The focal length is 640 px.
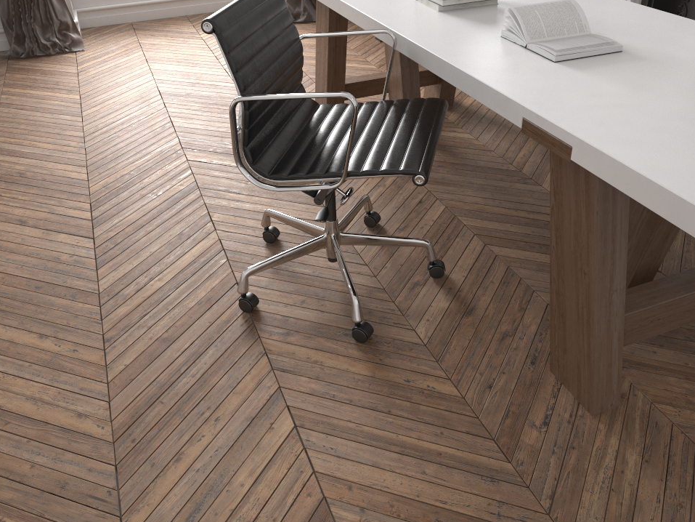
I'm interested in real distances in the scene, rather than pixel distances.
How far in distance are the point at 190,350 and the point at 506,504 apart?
0.97 metres

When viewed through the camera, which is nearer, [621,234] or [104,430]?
[621,234]

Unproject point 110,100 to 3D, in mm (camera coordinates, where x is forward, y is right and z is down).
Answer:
(3641, -1369, -924)

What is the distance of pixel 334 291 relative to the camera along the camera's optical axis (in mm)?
2143

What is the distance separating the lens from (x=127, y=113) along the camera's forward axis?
3.47m

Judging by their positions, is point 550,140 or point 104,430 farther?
point 104,430

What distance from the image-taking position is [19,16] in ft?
14.3

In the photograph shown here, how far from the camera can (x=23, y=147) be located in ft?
10.3

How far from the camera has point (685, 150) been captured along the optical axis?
4.13ft

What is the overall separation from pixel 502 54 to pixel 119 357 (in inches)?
55.8

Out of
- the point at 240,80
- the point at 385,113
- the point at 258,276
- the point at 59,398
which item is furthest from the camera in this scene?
the point at 258,276

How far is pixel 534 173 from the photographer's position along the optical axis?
276 cm

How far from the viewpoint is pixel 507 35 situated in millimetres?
1890

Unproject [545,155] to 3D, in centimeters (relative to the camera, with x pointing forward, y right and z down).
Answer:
(290, 90, -48)

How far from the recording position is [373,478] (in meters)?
1.56

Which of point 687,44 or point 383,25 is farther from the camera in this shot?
point 383,25

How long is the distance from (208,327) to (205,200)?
809mm

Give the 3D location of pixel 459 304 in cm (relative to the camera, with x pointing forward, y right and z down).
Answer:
(207, 36, 14)

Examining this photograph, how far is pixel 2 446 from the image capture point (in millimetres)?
1673

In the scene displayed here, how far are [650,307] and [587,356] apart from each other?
0.76ft

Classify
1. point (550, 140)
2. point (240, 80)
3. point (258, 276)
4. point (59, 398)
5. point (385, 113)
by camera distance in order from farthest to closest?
point (258, 276) > point (385, 113) > point (59, 398) > point (240, 80) > point (550, 140)

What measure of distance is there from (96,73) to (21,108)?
2.07ft

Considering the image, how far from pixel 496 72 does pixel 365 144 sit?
0.41 metres
